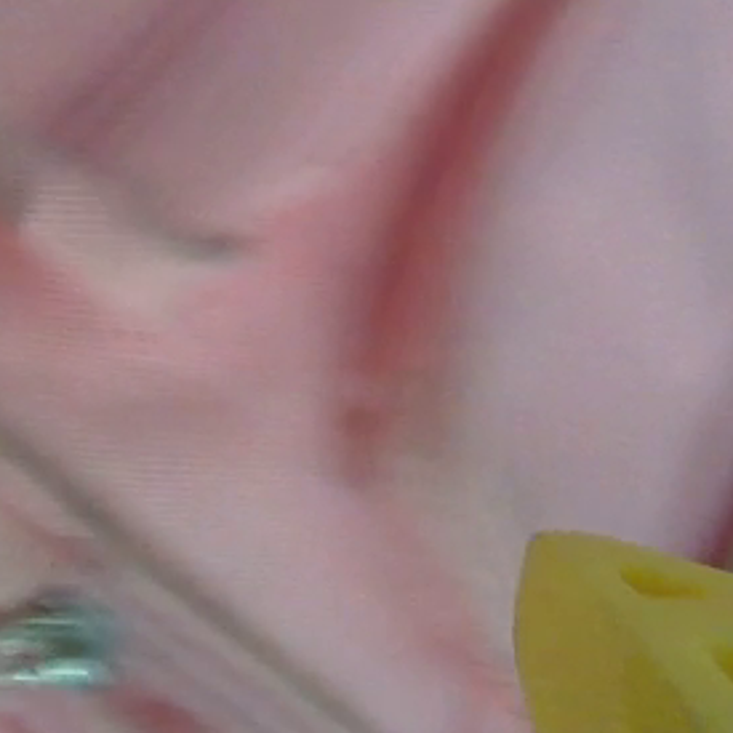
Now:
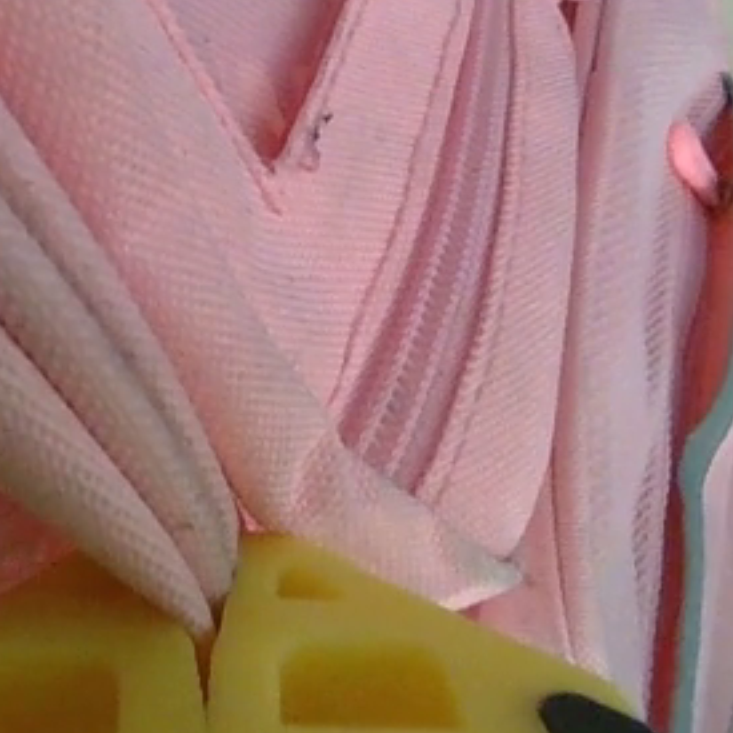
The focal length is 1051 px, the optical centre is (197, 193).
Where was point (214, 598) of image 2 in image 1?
moved
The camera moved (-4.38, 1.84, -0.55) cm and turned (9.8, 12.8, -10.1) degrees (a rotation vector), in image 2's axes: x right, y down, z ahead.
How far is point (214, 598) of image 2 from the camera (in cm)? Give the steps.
Same point in image 1: it moved, so can't triangulate
Estimated depth ~ 7.7 cm
